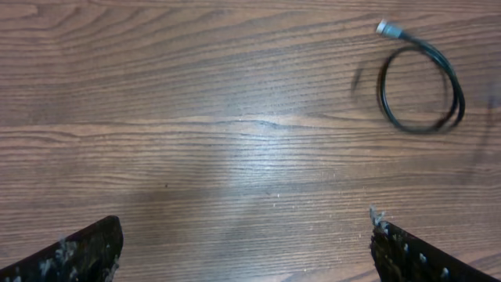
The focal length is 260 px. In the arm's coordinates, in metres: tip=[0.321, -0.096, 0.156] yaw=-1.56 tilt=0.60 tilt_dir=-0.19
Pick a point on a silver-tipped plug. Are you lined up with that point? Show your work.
Silver-tipped plug: pixel (387, 30)
Where the gripper would land if lowered vertically: (228, 196)
Error right in the image ~ 0.183 m
Error up in the image ~ 0.192 m
Image right, in the arm's axes = (cos(yaw), sin(yaw)) = (cos(-1.56), sin(-1.56)) = (0.011, -1.000)
Image up, in the arm's axes = (-sin(yaw), cos(yaw)) = (1.000, 0.011)
Move = error right * image right + error up * image up = 0.183 * (0.011, -1.000) + 0.192 * (1.000, 0.011) = (0.194, -0.181) m
New position = tip + move = (0.321, -0.096) + (0.194, -0.181) = (0.515, -0.277) m
Distance to move = sqrt(0.194**2 + (-0.181)**2) = 0.265 m
Lined up (within 0.02 m)? 0.265 >= 0.02, so no
